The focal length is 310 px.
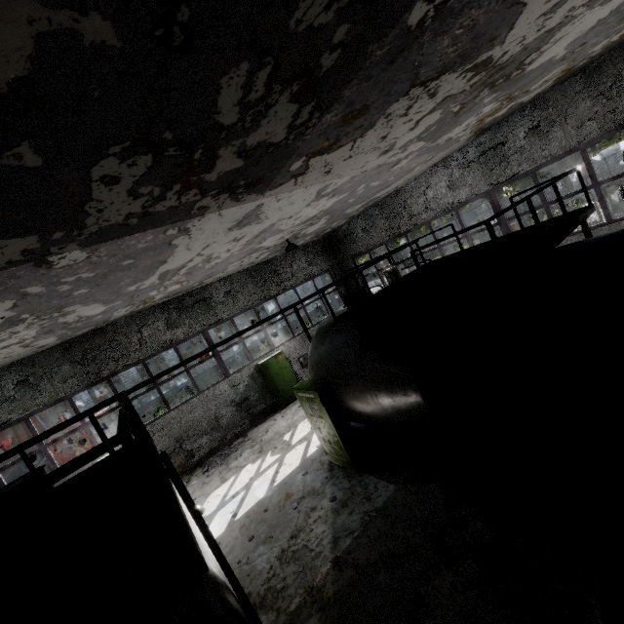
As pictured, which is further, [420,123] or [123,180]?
[420,123]

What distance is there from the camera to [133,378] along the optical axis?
3256 centimetres

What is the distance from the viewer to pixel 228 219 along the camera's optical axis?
21.9ft

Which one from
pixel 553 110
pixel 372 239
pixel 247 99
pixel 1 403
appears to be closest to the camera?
pixel 247 99

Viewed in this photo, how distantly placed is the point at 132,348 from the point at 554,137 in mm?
16299

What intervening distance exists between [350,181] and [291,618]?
9.41 m

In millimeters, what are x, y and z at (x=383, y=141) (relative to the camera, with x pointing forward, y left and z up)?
(6496, -1492, 3542)

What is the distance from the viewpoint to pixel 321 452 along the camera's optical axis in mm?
9766

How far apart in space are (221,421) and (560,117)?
1614 centimetres

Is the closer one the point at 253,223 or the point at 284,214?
the point at 253,223

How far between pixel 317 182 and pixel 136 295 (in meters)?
6.63

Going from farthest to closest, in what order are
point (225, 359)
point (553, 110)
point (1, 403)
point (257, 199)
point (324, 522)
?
point (225, 359), point (1, 403), point (553, 110), point (324, 522), point (257, 199)

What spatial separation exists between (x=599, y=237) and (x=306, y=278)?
1368 cm

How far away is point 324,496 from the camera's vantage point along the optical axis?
779cm

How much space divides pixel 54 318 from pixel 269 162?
22.6ft

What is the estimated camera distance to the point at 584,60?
7.77 m

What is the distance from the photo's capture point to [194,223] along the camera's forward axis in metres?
5.91

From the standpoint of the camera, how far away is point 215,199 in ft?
17.3

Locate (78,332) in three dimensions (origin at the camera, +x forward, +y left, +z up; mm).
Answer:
(11180, 8367, -751)

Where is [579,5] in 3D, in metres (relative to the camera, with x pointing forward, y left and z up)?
(4.62, -3.97, 4.55)

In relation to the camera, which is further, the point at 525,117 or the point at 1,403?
the point at 1,403

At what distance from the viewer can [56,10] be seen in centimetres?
169

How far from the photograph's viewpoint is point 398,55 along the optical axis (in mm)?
3646
